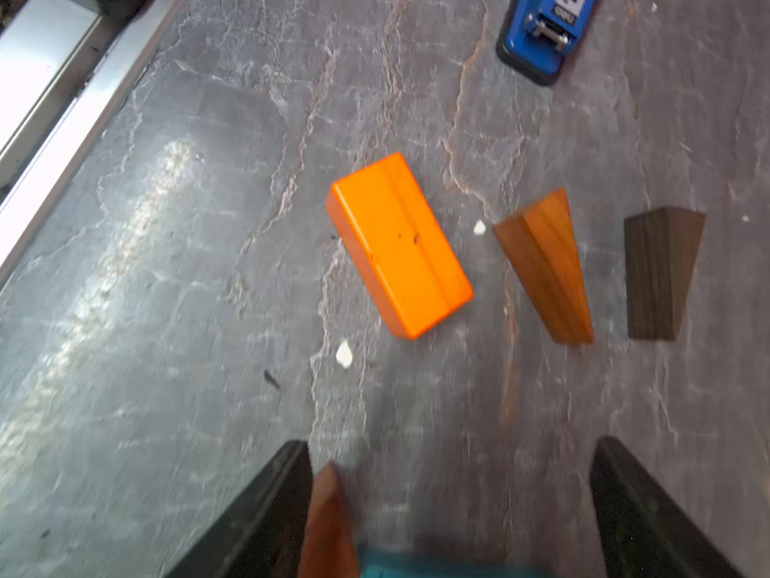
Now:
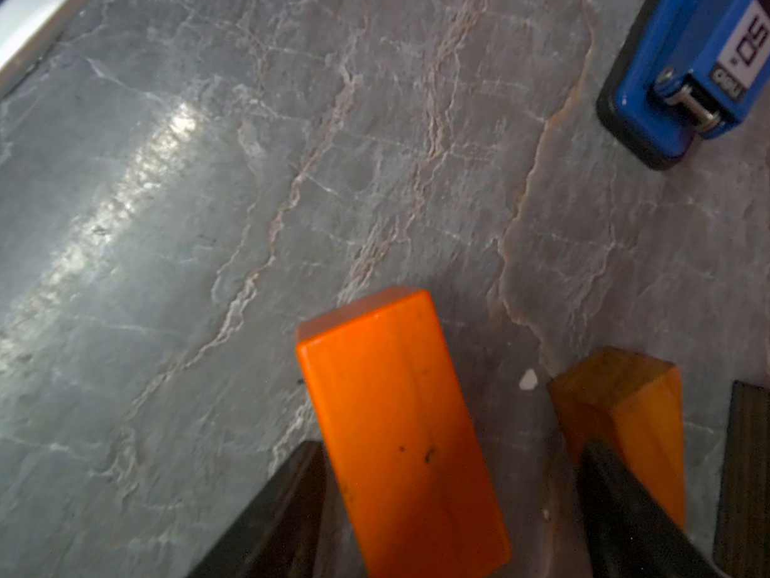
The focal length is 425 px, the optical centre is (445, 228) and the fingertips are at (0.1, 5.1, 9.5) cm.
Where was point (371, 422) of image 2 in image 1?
[379, 221]
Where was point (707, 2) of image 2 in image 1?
out of view
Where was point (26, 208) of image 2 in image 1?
[156, 150]
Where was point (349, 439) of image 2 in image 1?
[367, 229]
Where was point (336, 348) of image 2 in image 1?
[353, 186]
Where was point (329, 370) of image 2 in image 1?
[350, 194]
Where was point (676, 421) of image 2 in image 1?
[566, 219]
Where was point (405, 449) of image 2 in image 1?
[401, 235]
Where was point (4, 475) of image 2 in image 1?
[170, 301]
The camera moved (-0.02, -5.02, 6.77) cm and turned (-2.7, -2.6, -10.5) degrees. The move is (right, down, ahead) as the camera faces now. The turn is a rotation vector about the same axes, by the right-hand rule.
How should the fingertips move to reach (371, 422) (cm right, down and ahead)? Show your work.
In image 1: (379, 221)
Lens distortion: small
With the camera's turn undone = (379, 221) rotated by (2.7, 2.6, 10.5) degrees = (403, 191)
Disparity in y = 191 − 422 = -231 px
Pixels from centre = 191 − 228 = -37 px
Depth = (focal length × move down − pixels from centre × move ahead) ÷ disparity = (425 × (-5.02) − (-37) × 6.77) ÷ (-231) = (-2133.5 − (-250.49)) ÷ (-231) = -1883.01 ÷ (-231) = 8.2 cm
Right of the camera ≈ -1.4 cm
Down from the camera ≈ 3.5 cm
From the fingertips = (right, down, depth) − fingertips = (-1.4, 3.5, 8.2) − (0.1, 5.1, 9.5) = (-1.5, -1.6, -1.3) cm
Would closing now pinch that exact spot? no
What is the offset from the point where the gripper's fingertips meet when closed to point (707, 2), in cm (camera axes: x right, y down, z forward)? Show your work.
In image 1: out of view, so can't triangulate
Depth by eye ≈ 13.0 cm
Right of the camera ≈ 8.1 cm
Down from the camera ≈ -6.5 cm
From the fingertips = (right, down, depth) − fingertips = (8.1, -6.5, 13.0) − (0.1, 5.1, 9.5) = (8.0, -11.6, 3.5) cm
Would closing now pinch that exact spot? no
